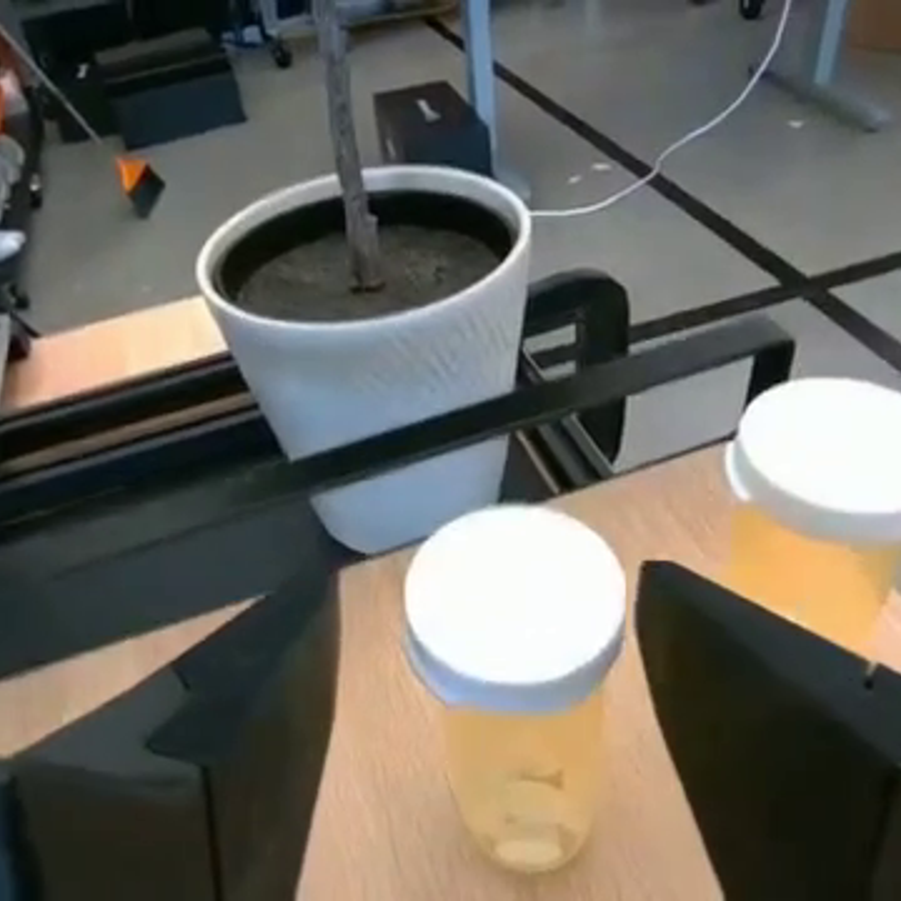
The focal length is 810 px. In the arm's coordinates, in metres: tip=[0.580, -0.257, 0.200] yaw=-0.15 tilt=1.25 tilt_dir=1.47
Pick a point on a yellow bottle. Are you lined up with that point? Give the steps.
Yellow bottle: pixel (516, 677)
Going straight down, the gripper lands at: (487, 592)
Gap right in the picture ≈ 0.003 m
Gap up in the picture ≈ -0.019 m
Picture right, in the arm's axes = (cos(yaw), sin(yaw)) = (cos(-0.15), sin(-0.15)) = (0.989, -0.149)
Picture up, in the arm's axes = (-sin(yaw), cos(yaw)) = (0.149, 0.989)
Move = gap right × picture right + gap up × picture up = 0.003 × (0.989, -0.149) + (-0.019) × (0.149, 0.989) = (0.000, -0.019) m
New position = tip + move = (0.580, -0.257) + (0.000, -0.019) = (0.580, -0.276) m
Length of the move = √(0.000² + (-0.019)²) = 0.019 m
Lined up (within 0.02 m)? 0.019 < 0.02, so yes
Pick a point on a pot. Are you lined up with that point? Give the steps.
Pot: pixel (371, 326)
Going straight down, the gripper lands at: (487, 592)
Gap right in the picture ≈ -0.032 m
Gap up in the picture ≈ 0.166 m
Picture right, in the arm's axes = (cos(yaw), sin(yaw)) = (cos(-0.15), sin(-0.15)) = (0.989, -0.149)
Picture up, in the arm's axes = (-sin(yaw), cos(yaw)) = (0.149, 0.989)
Move = gap right × picture right + gap up × picture up = -0.032 × (0.989, -0.149) + 0.166 × (0.149, 0.989) = (-0.007, 0.169) m
New position = tip + move = (0.580, -0.257) + (-0.007, 0.169) = (0.573, -0.088) m
Length of the move = √((-0.007)² + 0.169²) = 0.169 m
Lined up (within 0.02 m)? 0.169 ≥ 0.02, so no
